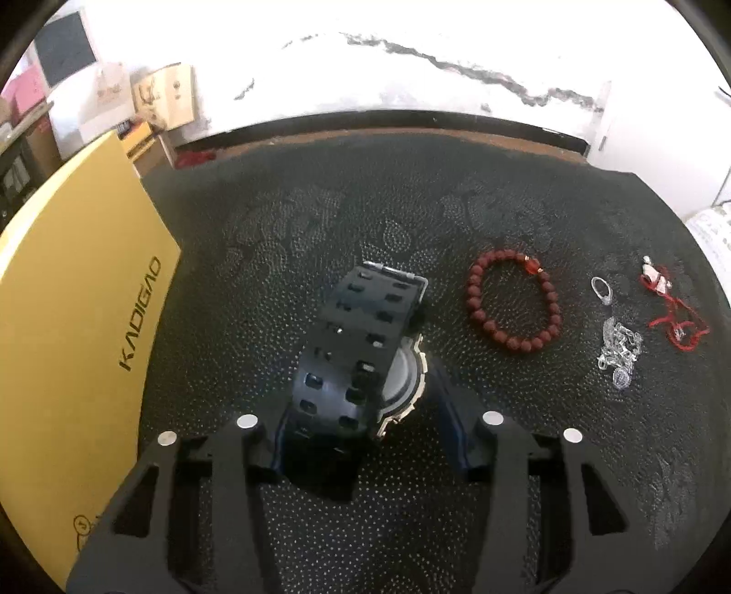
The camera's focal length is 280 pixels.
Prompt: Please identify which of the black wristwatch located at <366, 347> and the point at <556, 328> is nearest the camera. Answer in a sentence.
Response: Of the two, the black wristwatch located at <366, 347> and the point at <556, 328>, the one nearest the camera is the black wristwatch located at <366, 347>.

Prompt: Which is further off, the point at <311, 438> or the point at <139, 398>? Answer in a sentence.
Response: Of the pair the point at <311, 438> and the point at <139, 398>, the one farther out is the point at <139, 398>.

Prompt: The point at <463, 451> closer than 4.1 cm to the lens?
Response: No.

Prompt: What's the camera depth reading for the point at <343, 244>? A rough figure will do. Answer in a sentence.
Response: The point at <343, 244> lies at roughly 18 cm from the camera.

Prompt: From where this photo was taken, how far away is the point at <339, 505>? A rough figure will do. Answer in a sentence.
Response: Looking through the camera, the point at <339, 505> is about 10 cm away.

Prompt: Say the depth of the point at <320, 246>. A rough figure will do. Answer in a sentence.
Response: The distance from the camera to the point at <320, 246> is 18 cm.

